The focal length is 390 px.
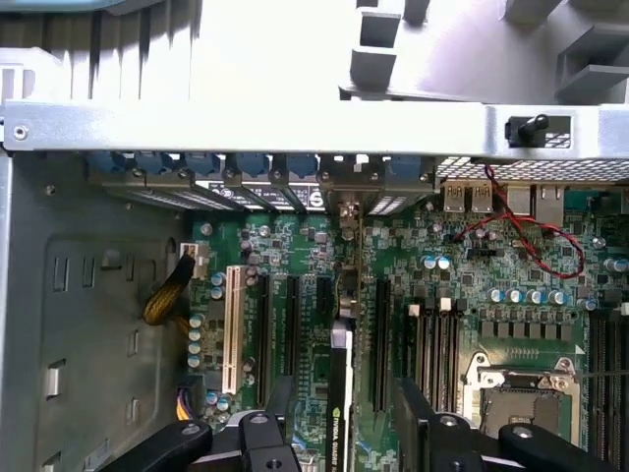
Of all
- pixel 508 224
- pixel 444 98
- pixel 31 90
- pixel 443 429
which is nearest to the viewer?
pixel 443 429

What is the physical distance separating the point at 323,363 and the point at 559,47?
286 mm

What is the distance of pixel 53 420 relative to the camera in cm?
15.6

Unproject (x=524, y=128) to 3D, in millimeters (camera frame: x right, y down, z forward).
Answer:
(64, -34, 116)

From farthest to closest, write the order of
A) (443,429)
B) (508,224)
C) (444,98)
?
(444,98) > (508,224) > (443,429)

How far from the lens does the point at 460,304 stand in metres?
0.248

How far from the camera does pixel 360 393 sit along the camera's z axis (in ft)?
0.875

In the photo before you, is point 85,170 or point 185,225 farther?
point 185,225

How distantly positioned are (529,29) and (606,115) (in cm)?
21.4

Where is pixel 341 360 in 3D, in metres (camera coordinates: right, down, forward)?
(0.014, 0.059, 0.191)

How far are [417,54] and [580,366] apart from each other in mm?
248

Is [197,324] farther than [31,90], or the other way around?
[197,324]

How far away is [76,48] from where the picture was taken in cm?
30.6

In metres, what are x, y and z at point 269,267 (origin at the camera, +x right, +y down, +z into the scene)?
(-0.031, 0.019, 0.275)

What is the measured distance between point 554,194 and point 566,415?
0.150 m

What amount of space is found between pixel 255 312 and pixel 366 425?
0.110 meters

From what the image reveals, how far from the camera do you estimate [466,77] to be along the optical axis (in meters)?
0.284

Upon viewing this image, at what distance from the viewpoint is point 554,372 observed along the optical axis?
258 mm

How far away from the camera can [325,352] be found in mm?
271

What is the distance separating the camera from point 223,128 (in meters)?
0.123

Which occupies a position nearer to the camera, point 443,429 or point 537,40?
point 443,429

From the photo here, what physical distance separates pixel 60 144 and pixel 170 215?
13.3cm

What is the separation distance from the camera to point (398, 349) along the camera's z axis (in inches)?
10.52
